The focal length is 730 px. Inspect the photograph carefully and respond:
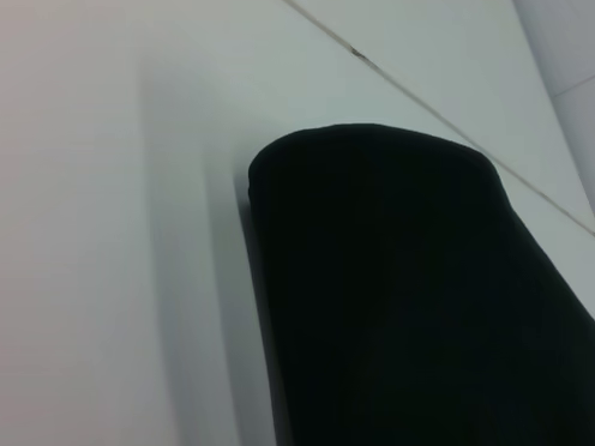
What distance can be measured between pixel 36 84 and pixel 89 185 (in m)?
0.03

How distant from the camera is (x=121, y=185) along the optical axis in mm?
207

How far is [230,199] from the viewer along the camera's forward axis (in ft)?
0.81

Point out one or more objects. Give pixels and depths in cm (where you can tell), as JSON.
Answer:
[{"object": "shirt", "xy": [427, 341]}, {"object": "desk", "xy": [44, 245], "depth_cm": 17.7}]

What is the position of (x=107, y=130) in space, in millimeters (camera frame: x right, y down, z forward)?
(-55, -27, 212)

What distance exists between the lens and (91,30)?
0.23m

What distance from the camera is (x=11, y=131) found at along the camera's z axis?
184 mm

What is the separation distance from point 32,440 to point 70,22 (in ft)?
0.41

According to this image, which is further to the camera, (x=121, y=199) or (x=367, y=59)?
(x=367, y=59)

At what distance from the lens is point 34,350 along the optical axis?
16.2cm

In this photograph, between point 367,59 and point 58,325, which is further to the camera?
point 367,59

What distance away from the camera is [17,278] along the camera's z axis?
16.7 centimetres

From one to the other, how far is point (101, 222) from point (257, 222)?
0.211 ft

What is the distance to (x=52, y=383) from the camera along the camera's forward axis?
163 mm

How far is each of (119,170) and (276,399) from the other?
0.08m

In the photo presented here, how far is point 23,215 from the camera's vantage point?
0.576 ft

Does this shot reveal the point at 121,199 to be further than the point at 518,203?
No

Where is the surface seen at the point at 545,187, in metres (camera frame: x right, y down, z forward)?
(0.211, -0.030, 0.626)
